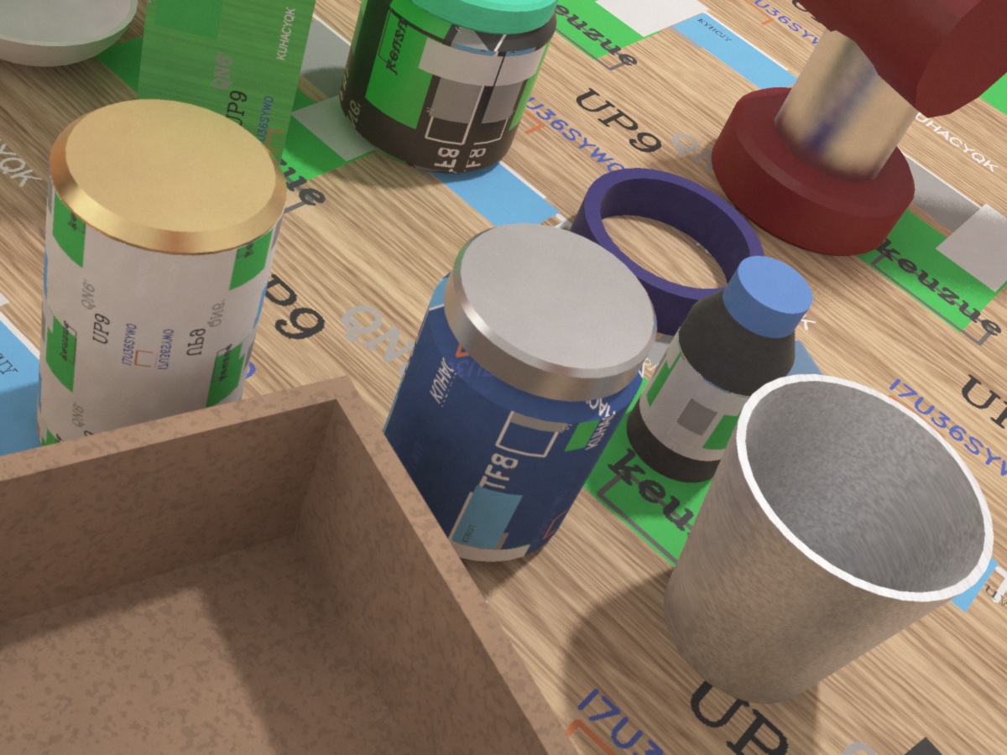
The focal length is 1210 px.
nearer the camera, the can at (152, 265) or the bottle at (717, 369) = The can.
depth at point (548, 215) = 58.6 cm.
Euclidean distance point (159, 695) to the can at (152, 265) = 13.1 cm.
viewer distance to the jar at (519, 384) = 36.8 cm.
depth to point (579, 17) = 72.8 cm.
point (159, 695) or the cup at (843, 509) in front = Point (159, 695).
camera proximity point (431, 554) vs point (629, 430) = Point (431, 554).
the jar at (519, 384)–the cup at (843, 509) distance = 15.0 cm.
